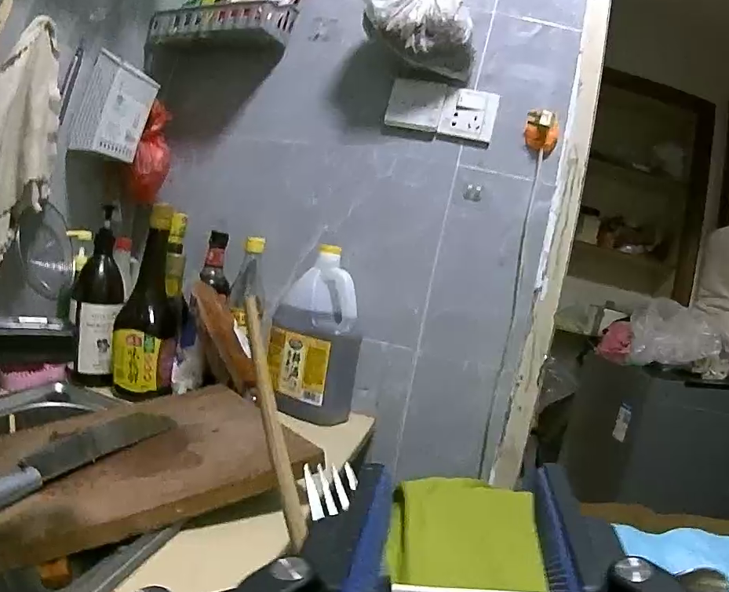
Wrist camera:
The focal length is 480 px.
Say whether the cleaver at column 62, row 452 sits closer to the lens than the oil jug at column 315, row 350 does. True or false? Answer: true
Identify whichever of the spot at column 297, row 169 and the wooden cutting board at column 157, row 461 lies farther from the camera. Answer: I think the spot at column 297, row 169.
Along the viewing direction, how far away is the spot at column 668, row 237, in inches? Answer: I'd estimate 71.1 inches.
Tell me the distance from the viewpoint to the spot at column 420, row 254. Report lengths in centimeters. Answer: 74.0 centimeters.
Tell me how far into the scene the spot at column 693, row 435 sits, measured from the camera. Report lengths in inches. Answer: Maybe 37.9 inches.
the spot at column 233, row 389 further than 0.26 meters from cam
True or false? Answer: true
